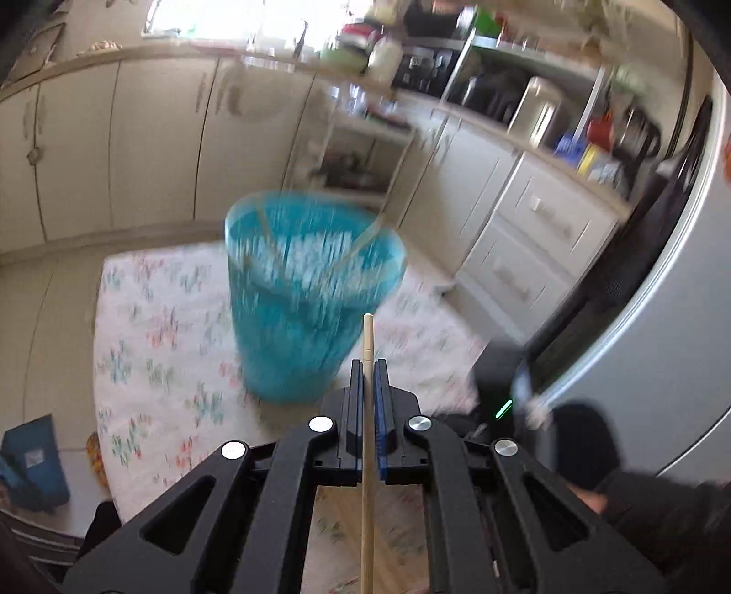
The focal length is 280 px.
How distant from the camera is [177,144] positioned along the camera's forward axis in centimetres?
73.4

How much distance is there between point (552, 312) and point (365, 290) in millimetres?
733

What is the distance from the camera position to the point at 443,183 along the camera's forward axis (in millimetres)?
916

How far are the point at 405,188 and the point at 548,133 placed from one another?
631mm

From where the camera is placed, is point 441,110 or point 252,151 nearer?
point 441,110

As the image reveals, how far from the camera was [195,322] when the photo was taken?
28.0 cm

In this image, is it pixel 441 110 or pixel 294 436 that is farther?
pixel 441 110

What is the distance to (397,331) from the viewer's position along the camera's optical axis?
0.390 meters

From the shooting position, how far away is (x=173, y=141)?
0.716 meters

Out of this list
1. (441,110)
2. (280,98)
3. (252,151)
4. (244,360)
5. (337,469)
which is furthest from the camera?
(252,151)

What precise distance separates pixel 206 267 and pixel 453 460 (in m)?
0.384

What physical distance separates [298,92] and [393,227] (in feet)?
2.216

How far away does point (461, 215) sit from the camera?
88.7 cm

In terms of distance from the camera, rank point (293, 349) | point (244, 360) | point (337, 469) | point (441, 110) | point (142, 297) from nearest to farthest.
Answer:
point (337, 469)
point (293, 349)
point (244, 360)
point (142, 297)
point (441, 110)

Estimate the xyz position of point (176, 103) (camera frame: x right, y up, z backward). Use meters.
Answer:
(-0.640, 0.659, -0.625)

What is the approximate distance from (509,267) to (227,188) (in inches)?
41.84

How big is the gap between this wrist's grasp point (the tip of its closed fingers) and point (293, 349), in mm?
75

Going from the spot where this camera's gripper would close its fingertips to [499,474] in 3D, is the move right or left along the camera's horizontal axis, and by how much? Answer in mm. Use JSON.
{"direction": "right", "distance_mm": 36}

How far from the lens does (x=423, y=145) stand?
950 millimetres

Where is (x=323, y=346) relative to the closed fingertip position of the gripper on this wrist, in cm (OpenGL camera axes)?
(-2.8, 0.0, -6.3)

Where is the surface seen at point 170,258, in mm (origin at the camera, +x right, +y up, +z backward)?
(-275, 54, -330)

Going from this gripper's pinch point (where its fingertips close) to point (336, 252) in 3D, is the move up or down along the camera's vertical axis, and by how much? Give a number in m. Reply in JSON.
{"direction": "up", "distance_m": 0.076}

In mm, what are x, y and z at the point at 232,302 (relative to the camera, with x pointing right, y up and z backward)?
(-94, -4, -187)

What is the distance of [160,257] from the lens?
0.323 metres

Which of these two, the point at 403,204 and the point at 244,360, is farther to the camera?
the point at 403,204

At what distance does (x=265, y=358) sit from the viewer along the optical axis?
201 mm

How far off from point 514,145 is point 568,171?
196mm
